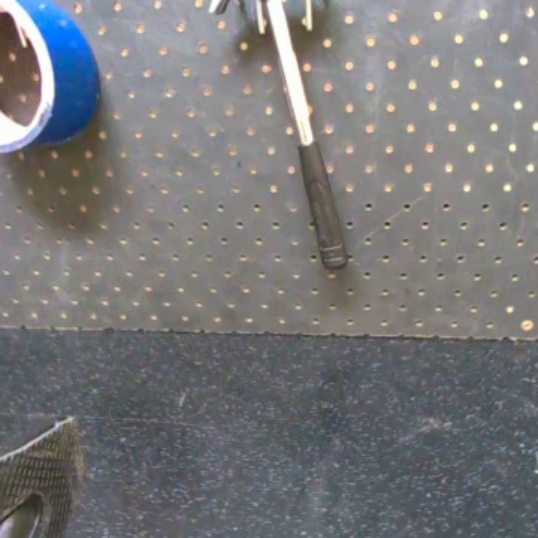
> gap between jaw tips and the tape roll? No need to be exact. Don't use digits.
thirty-four centimetres
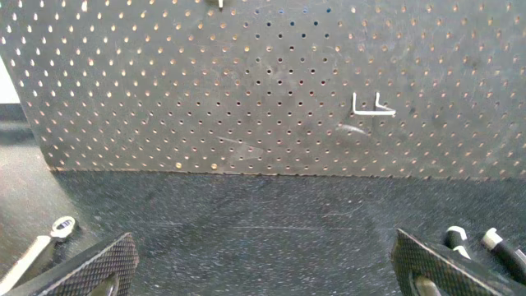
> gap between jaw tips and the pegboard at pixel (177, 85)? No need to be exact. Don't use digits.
twenty-eight centimetres
